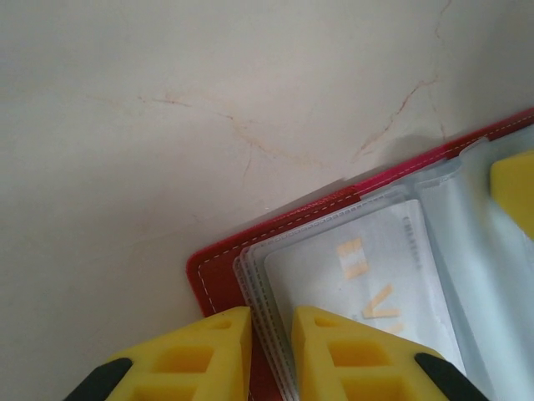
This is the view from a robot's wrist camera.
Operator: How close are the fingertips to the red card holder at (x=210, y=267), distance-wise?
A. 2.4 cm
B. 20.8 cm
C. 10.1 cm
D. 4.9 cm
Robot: A
